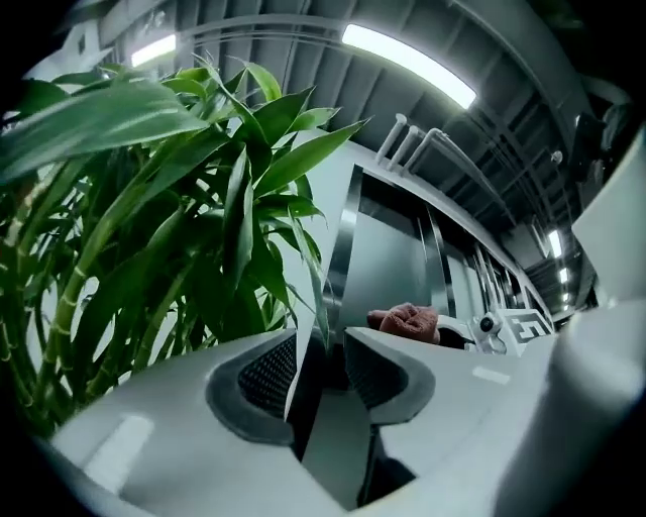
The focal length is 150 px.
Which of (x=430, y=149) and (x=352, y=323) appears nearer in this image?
(x=352, y=323)

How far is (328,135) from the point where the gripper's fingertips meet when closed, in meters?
0.224

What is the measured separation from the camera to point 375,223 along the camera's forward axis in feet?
3.200

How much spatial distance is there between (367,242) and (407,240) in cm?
36.1

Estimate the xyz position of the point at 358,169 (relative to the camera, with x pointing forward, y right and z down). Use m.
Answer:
(1.063, 0.275, -0.667)

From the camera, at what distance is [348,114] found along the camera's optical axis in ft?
4.281

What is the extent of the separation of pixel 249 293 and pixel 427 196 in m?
1.791

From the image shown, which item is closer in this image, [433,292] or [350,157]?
[433,292]

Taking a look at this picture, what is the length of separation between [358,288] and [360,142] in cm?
171.6

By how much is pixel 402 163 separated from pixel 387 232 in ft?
3.939

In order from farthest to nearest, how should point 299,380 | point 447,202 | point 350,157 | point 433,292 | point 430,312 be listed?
point 447,202
point 350,157
point 433,292
point 299,380
point 430,312

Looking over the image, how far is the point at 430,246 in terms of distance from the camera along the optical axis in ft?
3.117

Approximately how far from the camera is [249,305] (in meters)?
0.177

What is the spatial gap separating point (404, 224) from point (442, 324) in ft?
3.608

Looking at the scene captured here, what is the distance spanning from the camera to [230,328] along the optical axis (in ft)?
0.532

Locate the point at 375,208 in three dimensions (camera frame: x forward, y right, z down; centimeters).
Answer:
(106.7, 39.2, -35.1)

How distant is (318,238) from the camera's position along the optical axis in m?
0.685

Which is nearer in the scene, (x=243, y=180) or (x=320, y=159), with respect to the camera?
(x=243, y=180)

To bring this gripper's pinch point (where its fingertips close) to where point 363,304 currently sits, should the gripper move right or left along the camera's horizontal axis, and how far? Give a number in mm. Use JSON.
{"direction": "right", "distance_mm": 180}

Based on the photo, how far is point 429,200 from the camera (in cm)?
131.0

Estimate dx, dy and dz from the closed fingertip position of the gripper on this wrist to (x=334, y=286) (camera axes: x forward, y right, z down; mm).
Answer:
(449, 35, 61)

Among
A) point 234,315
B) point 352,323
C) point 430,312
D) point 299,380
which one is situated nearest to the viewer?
point 430,312

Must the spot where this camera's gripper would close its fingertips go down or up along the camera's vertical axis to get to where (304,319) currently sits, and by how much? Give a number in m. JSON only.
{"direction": "down", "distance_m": 0.165}

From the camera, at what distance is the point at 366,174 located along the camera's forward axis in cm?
105.5

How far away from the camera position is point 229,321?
16.3 cm

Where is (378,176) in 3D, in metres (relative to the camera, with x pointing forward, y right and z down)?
(1.084, 0.433, -0.629)

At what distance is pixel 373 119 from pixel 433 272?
5.410 feet
